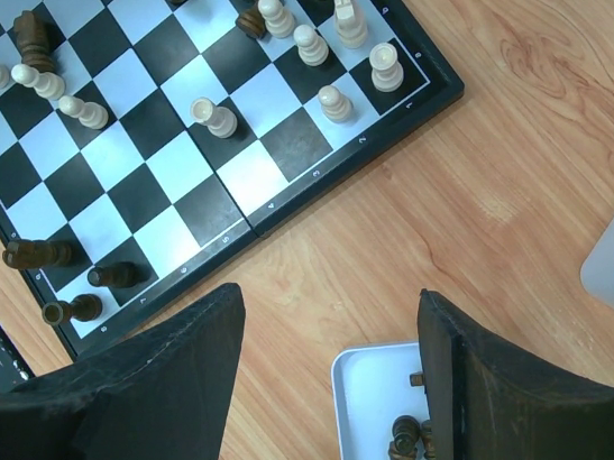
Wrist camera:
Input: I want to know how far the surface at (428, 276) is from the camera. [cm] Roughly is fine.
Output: Its depth is about 27 cm.
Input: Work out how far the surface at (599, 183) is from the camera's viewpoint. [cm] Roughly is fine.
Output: Depth: 25 cm.
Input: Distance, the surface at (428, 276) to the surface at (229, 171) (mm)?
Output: The distance is about 130 mm.
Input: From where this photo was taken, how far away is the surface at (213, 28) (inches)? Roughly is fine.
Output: Around 11 in.
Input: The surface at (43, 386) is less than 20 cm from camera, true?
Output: Yep
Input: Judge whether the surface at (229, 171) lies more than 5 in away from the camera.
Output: Yep
